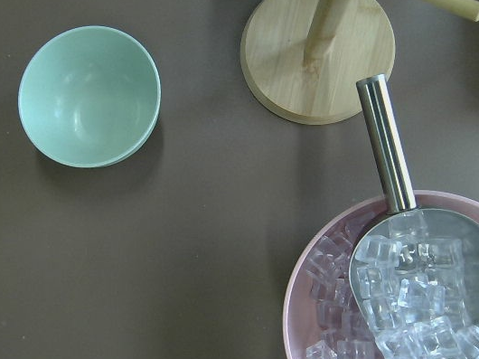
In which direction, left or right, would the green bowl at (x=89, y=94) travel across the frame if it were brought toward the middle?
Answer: right
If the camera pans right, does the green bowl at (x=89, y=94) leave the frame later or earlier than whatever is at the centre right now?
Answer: earlier
